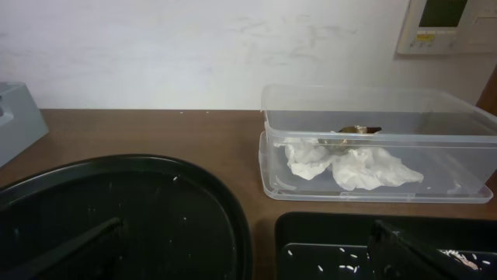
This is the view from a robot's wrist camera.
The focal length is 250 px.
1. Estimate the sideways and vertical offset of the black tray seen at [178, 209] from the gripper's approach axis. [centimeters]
9.0 left, 15.1 down
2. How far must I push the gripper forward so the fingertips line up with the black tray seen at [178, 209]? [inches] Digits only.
7.5
